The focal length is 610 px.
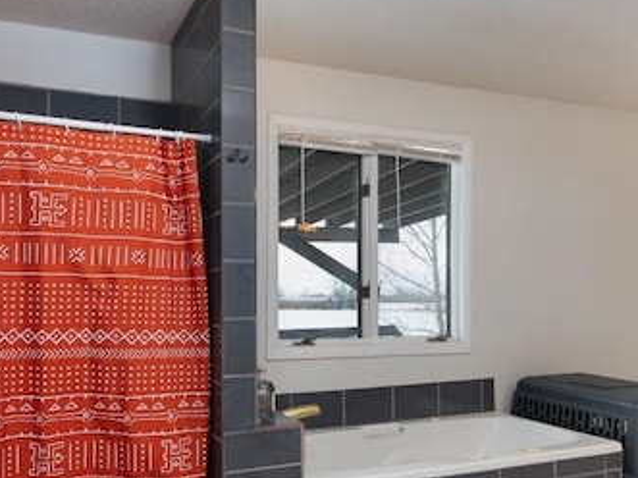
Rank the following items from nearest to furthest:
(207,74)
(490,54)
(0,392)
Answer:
1. (0,392)
2. (207,74)
3. (490,54)

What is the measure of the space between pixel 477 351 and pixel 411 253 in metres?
0.65

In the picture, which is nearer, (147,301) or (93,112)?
(147,301)

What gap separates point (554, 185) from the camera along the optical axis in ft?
12.1

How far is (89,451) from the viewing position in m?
1.95

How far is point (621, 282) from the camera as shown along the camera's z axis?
12.5 ft

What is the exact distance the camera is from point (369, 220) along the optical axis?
10.6 feet

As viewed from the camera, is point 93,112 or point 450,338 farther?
point 450,338

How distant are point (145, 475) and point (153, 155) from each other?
1.09 metres

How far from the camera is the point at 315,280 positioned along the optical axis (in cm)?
311

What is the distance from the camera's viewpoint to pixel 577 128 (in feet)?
12.4

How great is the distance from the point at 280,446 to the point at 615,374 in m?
2.59

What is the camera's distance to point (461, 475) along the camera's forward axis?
90.1 inches

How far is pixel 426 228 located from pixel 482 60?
89cm

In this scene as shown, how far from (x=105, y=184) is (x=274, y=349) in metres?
1.22

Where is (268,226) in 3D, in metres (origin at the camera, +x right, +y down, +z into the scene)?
(-0.24, -0.05, 2.96)

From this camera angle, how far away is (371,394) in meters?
3.05

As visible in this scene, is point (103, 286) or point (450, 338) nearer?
point (103, 286)

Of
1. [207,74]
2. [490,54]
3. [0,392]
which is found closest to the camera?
[0,392]

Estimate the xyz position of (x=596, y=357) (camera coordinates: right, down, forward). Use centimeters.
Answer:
(167, 72, 369)

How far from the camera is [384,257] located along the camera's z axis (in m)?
3.28

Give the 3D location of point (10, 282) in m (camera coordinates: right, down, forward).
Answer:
(-0.97, 0.14, 1.89)

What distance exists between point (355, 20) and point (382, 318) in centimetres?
147
